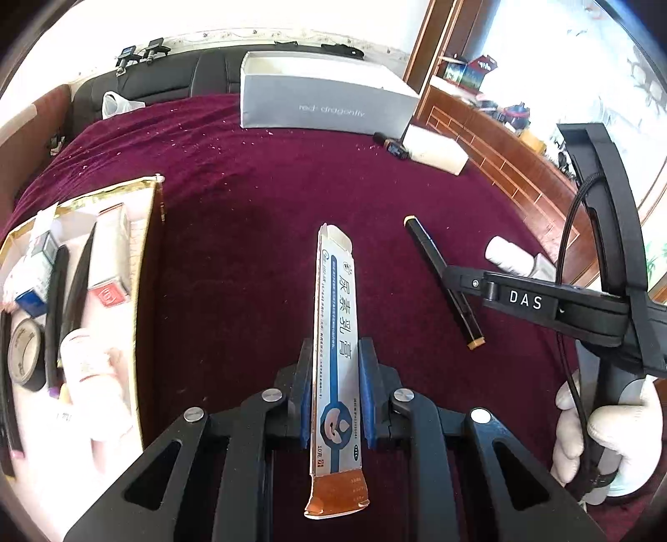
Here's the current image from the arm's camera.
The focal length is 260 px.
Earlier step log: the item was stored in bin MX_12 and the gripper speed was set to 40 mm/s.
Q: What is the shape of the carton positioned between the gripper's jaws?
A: The carton is a long, narrow rectangular box.
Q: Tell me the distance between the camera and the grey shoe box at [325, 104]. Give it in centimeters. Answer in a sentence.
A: The depth of the grey shoe box at [325, 104] is 32.1 centimeters.
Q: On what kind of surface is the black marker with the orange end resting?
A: A dark maroon cloth
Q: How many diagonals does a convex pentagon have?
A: Five diagonals
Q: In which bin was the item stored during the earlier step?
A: Bin MX_12
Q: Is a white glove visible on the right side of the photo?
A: Yes, it is.
